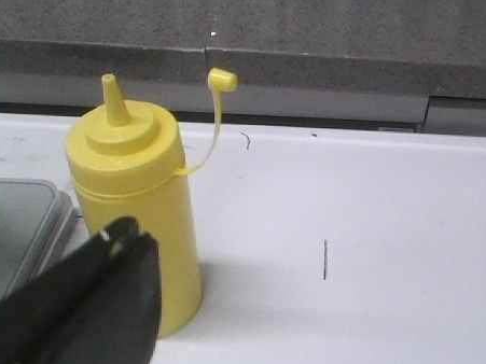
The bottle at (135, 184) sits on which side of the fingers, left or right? Left.
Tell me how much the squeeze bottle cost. I can't tell what the bottle cost from the photo.
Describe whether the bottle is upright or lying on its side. Standing upright
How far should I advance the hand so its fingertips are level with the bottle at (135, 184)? 15.0 cm.
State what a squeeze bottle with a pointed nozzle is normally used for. It is normally used for dispensing sauces or condiments such as mustard.
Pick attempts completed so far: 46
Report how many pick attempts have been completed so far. 46 pick attempts have been completed so far.
